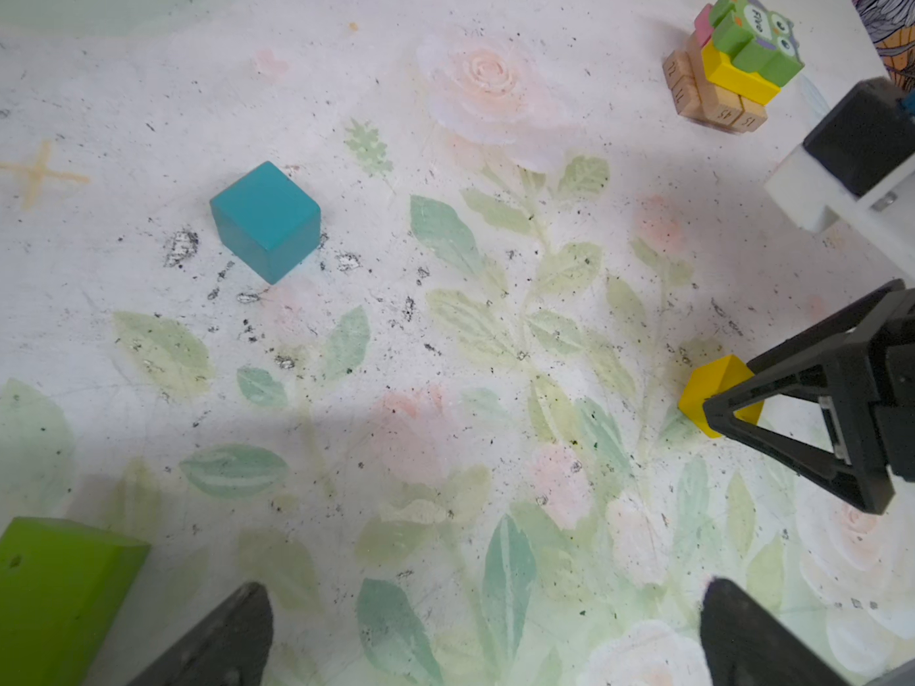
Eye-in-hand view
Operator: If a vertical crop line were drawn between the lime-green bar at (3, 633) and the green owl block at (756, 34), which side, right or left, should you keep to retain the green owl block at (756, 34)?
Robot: right
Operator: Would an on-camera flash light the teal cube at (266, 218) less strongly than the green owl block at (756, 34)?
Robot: no
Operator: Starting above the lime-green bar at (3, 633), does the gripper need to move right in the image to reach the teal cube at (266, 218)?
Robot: yes
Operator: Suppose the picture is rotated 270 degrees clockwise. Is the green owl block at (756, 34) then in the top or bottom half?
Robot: top
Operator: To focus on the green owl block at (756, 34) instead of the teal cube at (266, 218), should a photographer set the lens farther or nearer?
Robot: farther
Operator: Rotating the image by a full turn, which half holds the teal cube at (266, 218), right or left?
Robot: left
